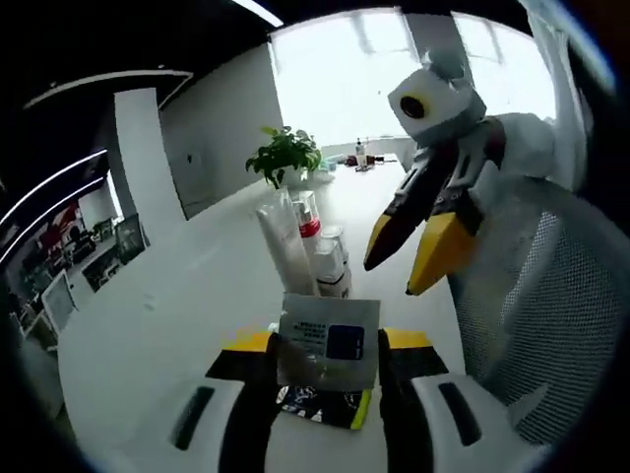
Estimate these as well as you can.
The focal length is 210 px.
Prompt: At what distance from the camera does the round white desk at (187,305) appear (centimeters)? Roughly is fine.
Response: Relative to the camera, the round white desk at (187,305) sits at a depth of 36 cm.

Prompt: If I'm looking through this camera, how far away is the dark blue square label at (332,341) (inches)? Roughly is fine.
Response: The distance from the camera to the dark blue square label at (332,341) is 4 in.

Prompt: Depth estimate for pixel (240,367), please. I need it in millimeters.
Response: The camera is separated from pixel (240,367) by 67 mm.

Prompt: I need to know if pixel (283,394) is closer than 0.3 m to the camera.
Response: yes

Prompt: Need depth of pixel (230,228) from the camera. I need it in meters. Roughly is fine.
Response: The estimated depth of pixel (230,228) from the camera is 0.73 m.

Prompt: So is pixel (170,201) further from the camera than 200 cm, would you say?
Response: yes

